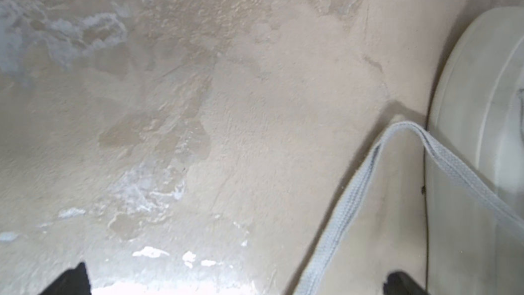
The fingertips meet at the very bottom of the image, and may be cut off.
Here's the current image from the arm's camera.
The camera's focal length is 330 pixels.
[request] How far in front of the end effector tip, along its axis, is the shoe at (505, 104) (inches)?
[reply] Approx. 4.2 inches.
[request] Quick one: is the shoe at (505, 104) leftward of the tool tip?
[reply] No.
